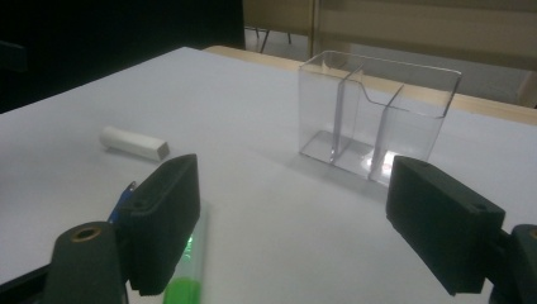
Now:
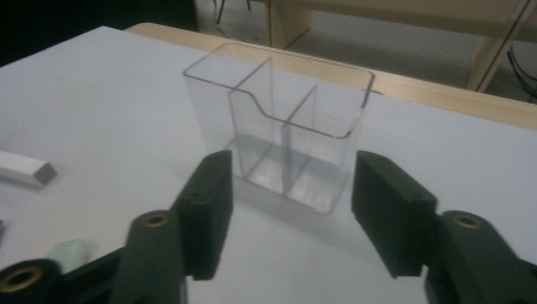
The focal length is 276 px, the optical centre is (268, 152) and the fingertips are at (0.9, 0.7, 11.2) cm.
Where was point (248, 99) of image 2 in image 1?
[358, 87]
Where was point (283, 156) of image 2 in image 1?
[376, 140]
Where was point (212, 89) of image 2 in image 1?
[323, 81]
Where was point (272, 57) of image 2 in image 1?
[366, 63]
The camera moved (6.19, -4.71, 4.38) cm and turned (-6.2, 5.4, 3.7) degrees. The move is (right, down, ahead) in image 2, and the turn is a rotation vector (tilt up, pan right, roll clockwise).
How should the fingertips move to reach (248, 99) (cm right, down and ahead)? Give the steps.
Match in image 1: (358, 87)
Lens distortion: small
Without the rotation = (358, 87) rotated by (6.2, -5.4, -3.7) degrees = (327, 52)
Parallax in x = 327 - 248 = 79 px
Pixels from centre = 327 - 268 = 59 px
Depth = (focal length * move right - pixels from centre * move ahead) / parallax = (276 * 6.19 - 59 * 4.38) / 79 = (1708.44 - 258.42) / 79 = 1450.02 / 79 = 18.4 cm
Right of the camera = (x - centre x) * depth / focal length = (248 - 268) * 18.4 / 276 = -1.3 cm
Down from the camera = (y - centre y) * depth / focal length = (99 - 152) * 18.4 / 276 = -3.5 cm
From the fingertips = (right, down, depth) - fingertips = (-1.3, -3.5, 18.4) - (0.9, 0.7, 11.2) = (-2.2, -4.2, 7.2) cm
Between the fingers? no
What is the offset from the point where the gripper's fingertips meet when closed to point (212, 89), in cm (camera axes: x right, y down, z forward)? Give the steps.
Match in image 1: (323, 81)
Lens distortion: small
Without the rotation = (323, 81) rotated by (6.2, -5.4, -3.7) degrees = (292, 47)
Parallax in x = 292 - 212 = 80 px
Pixels from centre = 292 - 268 = 24 px
Depth = (focal length * move right - pixels from centre * move ahead) / parallax = (276 * 6.19 - 24 * 4.38) / 80 = (1708.44 - 105.12) / 80 = 1603.32 / 80 = 20.0 cm
Right of the camera = (x - centre x) * depth / focal length = (212 - 268) * 20.0 / 276 = -4.1 cm
Down from the camera = (y - centre y) * depth / focal length = (89 - 152) * 20.0 / 276 = -4.6 cm
From the fingertips = (right, down, depth) - fingertips = (-4.1, -4.6, 20.0) - (0.9, 0.7, 11.2) = (-5.0, -5.3, 8.8) cm
Between the fingers? no
